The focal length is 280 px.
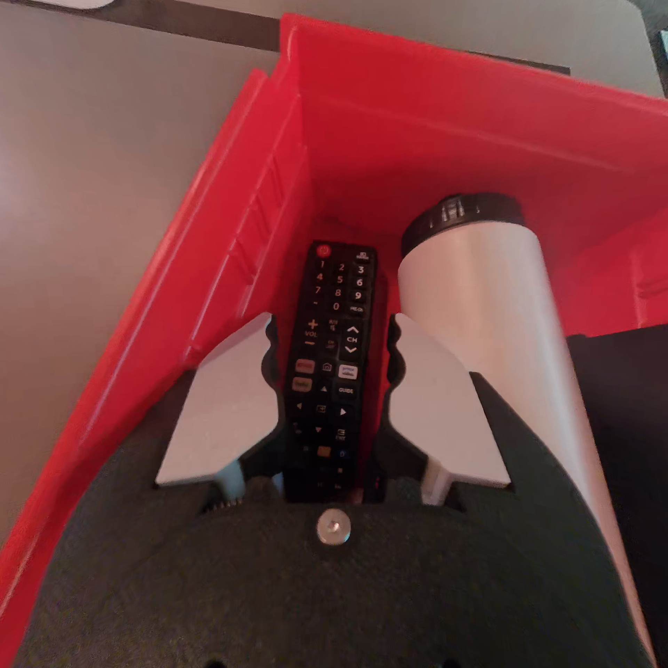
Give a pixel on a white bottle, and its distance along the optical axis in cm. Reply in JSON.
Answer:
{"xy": [480, 343], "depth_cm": 11.2}

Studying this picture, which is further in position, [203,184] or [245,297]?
[245,297]

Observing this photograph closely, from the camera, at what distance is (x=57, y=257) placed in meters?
0.19

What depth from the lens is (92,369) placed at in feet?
0.56

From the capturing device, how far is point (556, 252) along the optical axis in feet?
0.62

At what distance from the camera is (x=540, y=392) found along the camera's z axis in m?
0.10

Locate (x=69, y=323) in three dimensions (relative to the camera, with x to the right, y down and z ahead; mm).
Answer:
(-167, -7, 177)

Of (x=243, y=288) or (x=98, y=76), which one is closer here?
(x=243, y=288)

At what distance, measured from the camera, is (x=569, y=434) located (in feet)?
0.32

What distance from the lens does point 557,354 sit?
0.360 ft

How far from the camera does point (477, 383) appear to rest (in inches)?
3.43

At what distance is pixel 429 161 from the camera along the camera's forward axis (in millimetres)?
153

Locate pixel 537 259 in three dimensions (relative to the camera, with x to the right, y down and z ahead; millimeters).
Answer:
(91, -33, 126)

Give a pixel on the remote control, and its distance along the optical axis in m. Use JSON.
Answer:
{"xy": [330, 361], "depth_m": 0.154}

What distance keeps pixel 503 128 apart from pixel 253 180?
119 mm

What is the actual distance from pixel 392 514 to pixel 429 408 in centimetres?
3.3

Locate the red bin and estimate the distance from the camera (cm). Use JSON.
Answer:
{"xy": [433, 119], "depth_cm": 13.4}

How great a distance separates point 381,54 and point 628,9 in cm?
44.9

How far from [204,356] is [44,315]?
153mm

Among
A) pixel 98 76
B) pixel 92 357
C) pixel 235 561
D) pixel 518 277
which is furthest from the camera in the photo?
pixel 98 76
